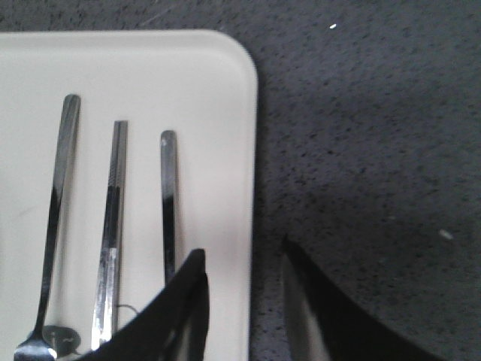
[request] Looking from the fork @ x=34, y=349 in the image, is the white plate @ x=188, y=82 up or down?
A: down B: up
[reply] B
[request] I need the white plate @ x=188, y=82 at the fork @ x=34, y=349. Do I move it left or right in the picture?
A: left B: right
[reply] A
